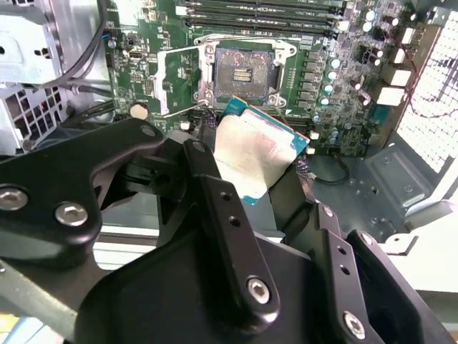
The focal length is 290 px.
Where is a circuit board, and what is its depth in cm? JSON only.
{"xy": [303, 60], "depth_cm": 29.0}
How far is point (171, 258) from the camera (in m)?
0.067
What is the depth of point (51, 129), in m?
0.312
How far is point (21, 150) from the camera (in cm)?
27.3
